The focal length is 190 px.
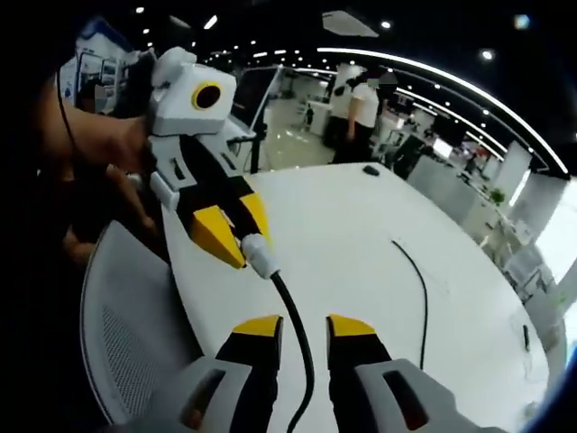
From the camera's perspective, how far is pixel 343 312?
1.117ft

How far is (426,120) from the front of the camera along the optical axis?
13.715 feet

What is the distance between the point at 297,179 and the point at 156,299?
0.587 meters

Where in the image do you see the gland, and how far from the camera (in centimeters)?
(255, 253), 12.3 centimeters

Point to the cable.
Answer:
(306, 348)

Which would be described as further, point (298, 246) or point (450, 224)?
point (450, 224)

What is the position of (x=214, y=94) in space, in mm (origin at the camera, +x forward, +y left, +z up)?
(126, 72, 113)

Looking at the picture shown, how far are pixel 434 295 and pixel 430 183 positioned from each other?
80.2cm

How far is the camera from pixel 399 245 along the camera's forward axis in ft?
1.741

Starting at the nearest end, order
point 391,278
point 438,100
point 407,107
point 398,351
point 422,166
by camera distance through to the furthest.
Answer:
point 398,351 → point 391,278 → point 422,166 → point 407,107 → point 438,100

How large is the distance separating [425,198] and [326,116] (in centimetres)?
320.2

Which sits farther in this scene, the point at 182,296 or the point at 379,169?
the point at 379,169

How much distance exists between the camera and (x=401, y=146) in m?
2.235

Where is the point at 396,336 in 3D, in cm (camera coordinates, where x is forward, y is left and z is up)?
(30.9, -20.6, -23.4)

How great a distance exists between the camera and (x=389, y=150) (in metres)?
2.657

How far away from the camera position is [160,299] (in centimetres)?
24.7

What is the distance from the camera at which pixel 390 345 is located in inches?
11.51

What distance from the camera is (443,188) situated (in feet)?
2.862

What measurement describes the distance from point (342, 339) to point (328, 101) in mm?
6139
